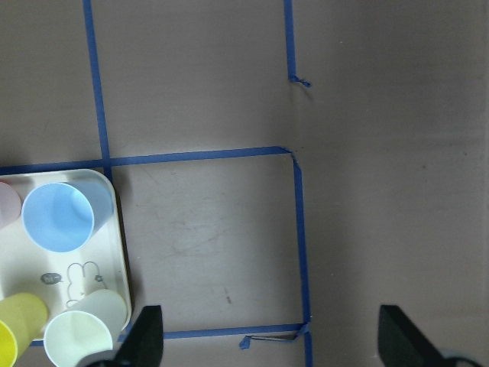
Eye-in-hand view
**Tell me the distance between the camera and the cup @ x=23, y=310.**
431 millimetres

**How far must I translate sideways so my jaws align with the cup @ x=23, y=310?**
left by 287 millimetres

